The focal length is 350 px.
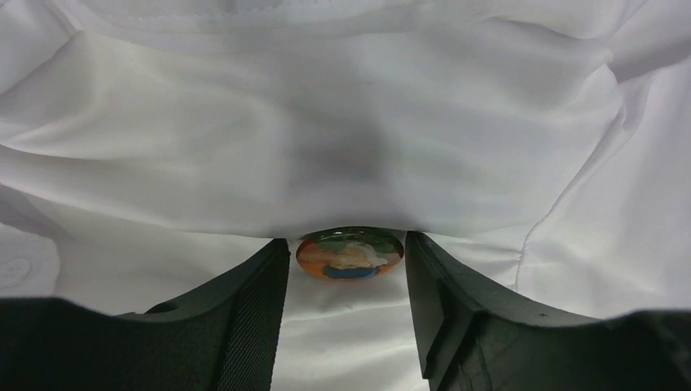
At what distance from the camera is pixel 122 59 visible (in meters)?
0.115

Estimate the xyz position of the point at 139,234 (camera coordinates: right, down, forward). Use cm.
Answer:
(-8.4, 1.5, 13.9)

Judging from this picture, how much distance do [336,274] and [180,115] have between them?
0.084m

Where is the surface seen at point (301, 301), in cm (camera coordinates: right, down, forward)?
(-2.3, 4.8, 16.0)

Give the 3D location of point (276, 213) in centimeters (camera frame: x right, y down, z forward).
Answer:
(-2.9, 0.7, 13.7)

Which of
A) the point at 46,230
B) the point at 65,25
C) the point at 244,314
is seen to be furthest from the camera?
the point at 46,230

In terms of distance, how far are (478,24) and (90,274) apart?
7.06 inches

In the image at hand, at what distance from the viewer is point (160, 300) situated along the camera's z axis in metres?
0.153

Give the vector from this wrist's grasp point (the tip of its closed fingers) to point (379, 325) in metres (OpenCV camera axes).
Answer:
(0.014, 0.045, 0.025)

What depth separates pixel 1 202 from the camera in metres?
0.128

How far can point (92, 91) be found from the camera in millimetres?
118

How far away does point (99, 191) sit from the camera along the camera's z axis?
5.15 inches

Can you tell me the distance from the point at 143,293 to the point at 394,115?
0.426ft

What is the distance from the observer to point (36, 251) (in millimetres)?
137

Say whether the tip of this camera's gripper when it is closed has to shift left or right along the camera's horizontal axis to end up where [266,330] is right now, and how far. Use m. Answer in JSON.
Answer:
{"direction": "left", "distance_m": 0.025}

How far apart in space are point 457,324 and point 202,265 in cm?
11.0

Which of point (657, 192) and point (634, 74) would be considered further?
point (657, 192)

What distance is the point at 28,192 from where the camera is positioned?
0.128m

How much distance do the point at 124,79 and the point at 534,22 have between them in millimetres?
144

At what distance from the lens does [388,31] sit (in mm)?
119

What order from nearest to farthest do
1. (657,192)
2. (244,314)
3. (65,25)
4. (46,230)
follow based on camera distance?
(244,314) → (65,25) → (46,230) → (657,192)

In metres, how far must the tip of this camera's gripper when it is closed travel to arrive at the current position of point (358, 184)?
0.028

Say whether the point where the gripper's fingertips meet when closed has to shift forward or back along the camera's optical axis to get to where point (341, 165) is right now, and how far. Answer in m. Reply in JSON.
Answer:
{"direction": "back", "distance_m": 0.018}

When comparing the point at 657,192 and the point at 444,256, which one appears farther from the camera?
the point at 657,192

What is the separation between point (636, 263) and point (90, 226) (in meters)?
0.248

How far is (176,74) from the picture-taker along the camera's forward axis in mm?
118
